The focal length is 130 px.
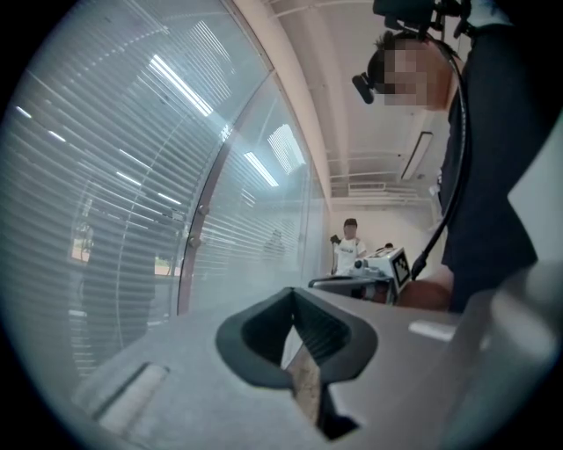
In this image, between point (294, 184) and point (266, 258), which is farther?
point (294, 184)

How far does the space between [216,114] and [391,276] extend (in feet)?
2.236

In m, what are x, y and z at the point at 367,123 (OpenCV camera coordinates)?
(1.596, -1.915, 1.951)

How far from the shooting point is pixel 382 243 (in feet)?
9.884

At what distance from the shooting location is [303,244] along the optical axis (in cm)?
126.4

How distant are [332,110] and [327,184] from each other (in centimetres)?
158.6

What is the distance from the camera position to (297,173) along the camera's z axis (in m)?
1.160

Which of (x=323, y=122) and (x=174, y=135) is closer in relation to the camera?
(x=174, y=135)

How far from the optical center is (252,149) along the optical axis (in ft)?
1.919

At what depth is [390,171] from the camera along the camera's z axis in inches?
110.40

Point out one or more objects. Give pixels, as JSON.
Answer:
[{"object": "blinds", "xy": [132, 220]}, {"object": "person", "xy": [348, 247]}]

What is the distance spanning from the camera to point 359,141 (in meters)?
2.378

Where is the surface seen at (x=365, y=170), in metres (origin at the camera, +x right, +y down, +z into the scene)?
(2.135, -1.389, 3.043)

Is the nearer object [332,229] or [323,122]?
[323,122]

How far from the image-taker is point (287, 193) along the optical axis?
37.53 inches

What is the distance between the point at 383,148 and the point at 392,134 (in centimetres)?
40.1

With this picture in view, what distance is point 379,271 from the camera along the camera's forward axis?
18.8 centimetres

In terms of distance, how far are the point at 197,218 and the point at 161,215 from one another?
99mm
